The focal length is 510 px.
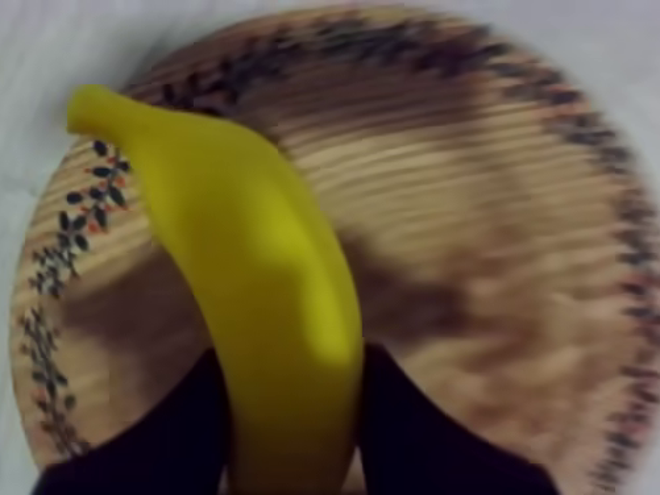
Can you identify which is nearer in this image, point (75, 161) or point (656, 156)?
point (75, 161)

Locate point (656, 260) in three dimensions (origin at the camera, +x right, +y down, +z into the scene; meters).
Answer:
(0.149, 0.006, 0.199)

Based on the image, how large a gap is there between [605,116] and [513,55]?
49 millimetres

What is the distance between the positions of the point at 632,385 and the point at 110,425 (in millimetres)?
239

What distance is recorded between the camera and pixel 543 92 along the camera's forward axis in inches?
7.55

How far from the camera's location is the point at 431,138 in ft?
0.643

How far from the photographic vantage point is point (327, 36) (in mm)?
186

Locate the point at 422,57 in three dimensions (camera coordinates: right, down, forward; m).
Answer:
(0.037, -0.075, 0.190)

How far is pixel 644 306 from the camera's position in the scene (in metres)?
0.202

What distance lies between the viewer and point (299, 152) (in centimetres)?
19.5

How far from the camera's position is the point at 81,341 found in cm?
19.3

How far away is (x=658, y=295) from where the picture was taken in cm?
20.1

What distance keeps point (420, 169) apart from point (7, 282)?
0.609 feet

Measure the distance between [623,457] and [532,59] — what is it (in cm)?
19.1

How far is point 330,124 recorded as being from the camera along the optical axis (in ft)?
0.633

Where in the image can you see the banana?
[252,290]

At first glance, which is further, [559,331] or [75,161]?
[559,331]
